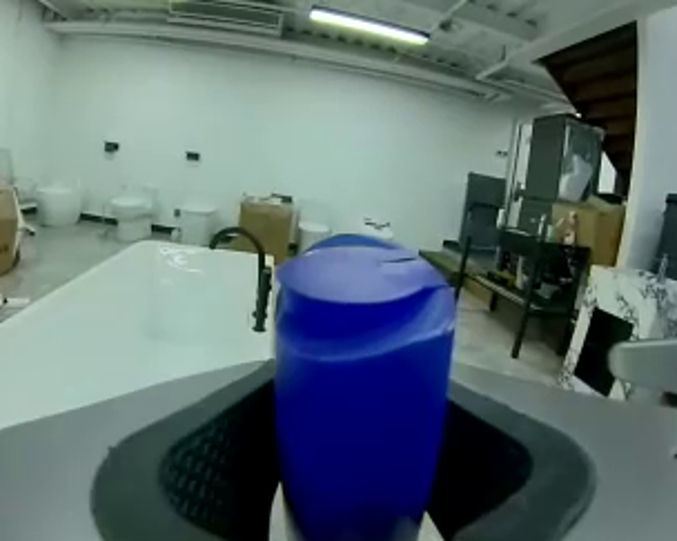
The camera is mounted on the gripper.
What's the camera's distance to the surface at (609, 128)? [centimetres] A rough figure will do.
approximately 278 cm
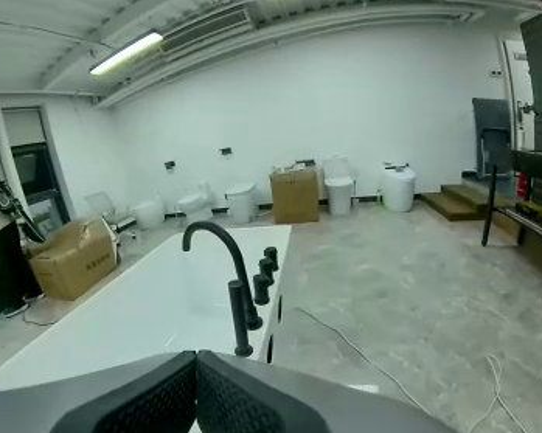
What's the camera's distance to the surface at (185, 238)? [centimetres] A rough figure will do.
approximately 59 cm
